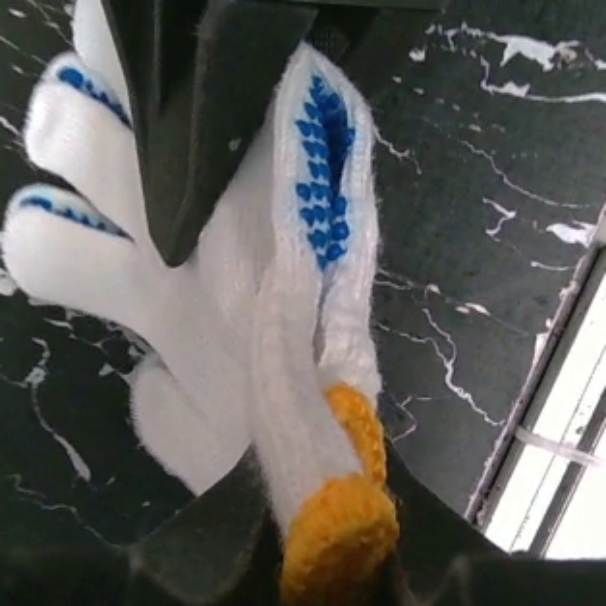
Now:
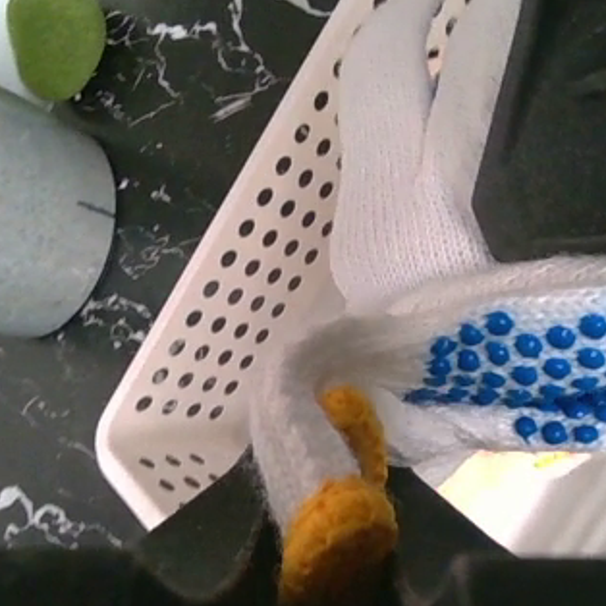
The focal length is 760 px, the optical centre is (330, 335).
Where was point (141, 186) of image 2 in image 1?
out of view
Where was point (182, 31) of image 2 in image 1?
out of view
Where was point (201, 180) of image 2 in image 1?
out of view
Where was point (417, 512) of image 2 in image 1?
on the gripper
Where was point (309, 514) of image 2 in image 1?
moved
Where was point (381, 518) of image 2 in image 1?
on the gripper
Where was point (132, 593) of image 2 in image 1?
on the gripper
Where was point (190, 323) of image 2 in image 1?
out of view
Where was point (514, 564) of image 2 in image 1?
on the gripper
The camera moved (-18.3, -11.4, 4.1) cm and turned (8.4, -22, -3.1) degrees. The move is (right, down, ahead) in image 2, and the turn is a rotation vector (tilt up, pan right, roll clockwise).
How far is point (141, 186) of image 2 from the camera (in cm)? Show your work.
In image 1: out of view, so can't triangulate
Estimated depth: about 45.2 cm
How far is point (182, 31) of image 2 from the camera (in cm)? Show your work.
In image 1: out of view, so can't triangulate
Estimated depth: about 45.3 cm
